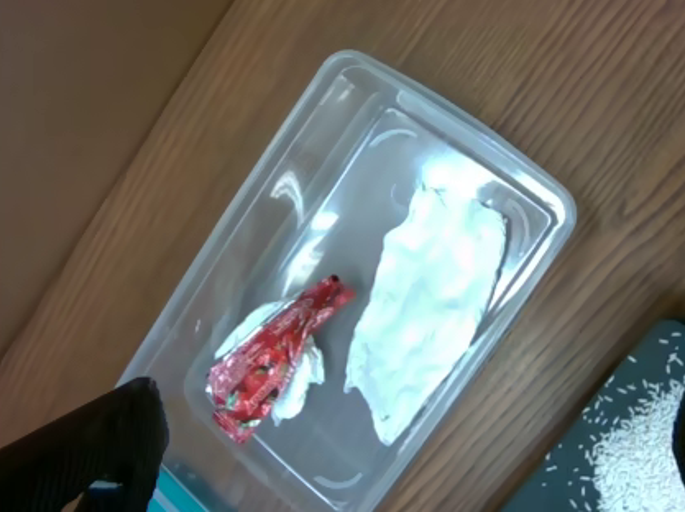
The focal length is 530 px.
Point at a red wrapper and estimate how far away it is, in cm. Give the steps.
Location: (248, 378)
Endpoints: (215, 420), (336, 275)
Span in the image = sqrt((336 - 215)^2 + (420 - 275)^2) = 189 px
True span: about 13.8 cm
Distance from the camera = focal length * true span / span in the image = 530 * 13.8 / 189 = 38.7 cm
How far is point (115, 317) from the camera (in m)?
0.498
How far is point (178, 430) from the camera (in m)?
0.470
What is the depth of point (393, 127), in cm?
43.1
